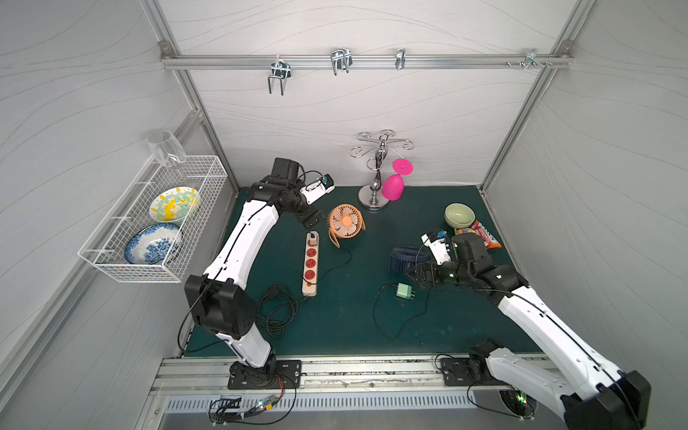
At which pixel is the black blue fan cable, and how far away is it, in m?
(414, 316), 0.871 m
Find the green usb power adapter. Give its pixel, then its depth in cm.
(405, 291), 88.8 cm
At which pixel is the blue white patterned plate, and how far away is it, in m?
(150, 244), 0.639 m
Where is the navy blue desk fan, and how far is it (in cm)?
(400, 257), 88.9 cm
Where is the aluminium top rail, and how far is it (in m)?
(168, 61), 0.787 m
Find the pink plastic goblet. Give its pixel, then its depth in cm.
(392, 189), 101.7 cm
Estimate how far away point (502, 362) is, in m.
0.608
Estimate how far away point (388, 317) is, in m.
0.866
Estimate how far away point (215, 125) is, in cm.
101.9
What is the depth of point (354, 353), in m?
0.796
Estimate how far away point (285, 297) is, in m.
0.879
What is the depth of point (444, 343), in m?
0.819
